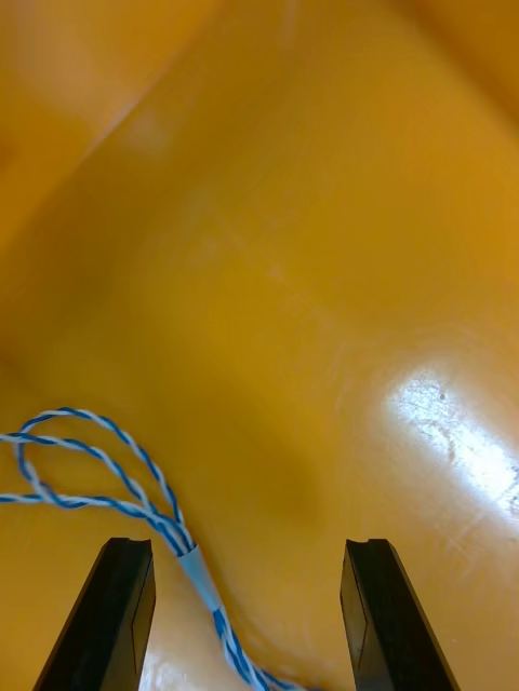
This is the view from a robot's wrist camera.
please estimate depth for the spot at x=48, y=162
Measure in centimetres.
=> 11.0cm
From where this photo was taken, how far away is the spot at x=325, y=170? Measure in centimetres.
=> 11.6cm
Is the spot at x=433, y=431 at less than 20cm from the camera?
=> Yes
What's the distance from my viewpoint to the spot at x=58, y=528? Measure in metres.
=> 0.125m
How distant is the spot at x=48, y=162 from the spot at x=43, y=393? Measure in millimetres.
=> 63mm
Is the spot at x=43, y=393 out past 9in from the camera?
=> No
